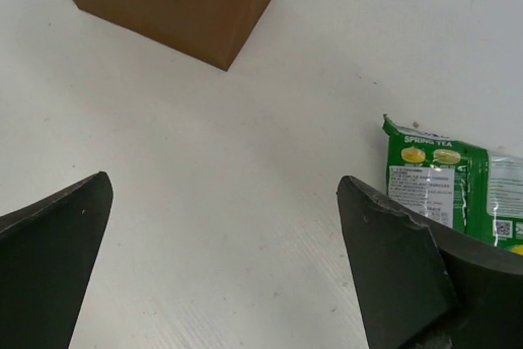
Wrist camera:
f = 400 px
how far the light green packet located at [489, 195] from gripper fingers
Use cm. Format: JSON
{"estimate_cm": 22.8}
